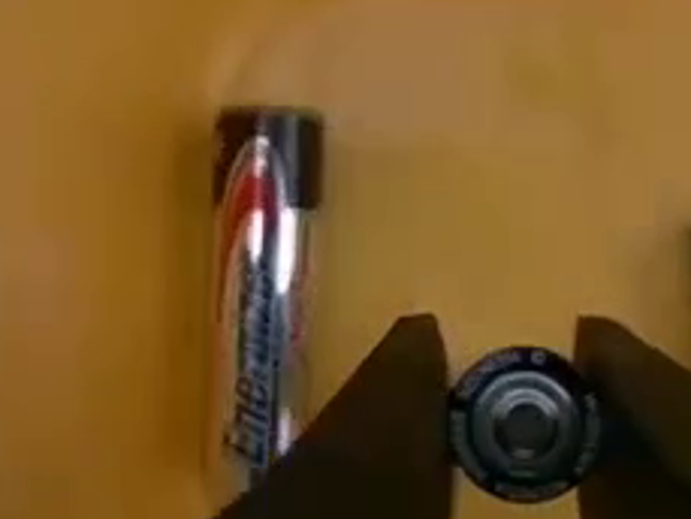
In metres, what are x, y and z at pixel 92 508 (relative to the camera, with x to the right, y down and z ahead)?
(-0.034, 0.033, 0.136)

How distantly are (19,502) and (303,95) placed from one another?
6.6cm

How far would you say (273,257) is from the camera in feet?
0.428

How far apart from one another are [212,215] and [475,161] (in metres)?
0.037

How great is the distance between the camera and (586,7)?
0.132m

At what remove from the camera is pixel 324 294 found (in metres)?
0.134

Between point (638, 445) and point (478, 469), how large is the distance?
16 mm

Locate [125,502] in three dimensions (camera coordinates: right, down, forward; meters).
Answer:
(-0.029, 0.033, 0.137)

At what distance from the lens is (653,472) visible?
0.237ft

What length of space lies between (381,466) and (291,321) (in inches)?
2.37

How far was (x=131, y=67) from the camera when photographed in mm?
134

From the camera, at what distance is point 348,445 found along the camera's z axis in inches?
2.99

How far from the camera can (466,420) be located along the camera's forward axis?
0.285ft

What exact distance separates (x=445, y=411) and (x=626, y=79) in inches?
2.68

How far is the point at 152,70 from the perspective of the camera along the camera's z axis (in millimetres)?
135

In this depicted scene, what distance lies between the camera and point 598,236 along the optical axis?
13.3 cm

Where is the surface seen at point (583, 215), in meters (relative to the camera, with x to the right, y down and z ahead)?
(0.033, -0.006, 0.133)
